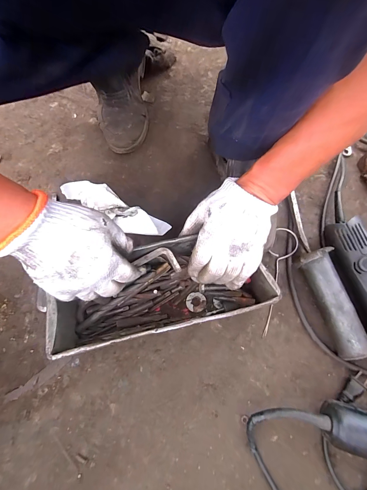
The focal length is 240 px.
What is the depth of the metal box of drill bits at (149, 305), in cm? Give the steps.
Edges: (45, 326), (269, 271)
Real size ~ 35.3 cm
Size in the image = sqrt((269 - 45)**2 + (326 - 271)**2) = 231 px
Distance = focal length * real size / size in the image = 240 * 35.3 / 231 = 36.7 cm
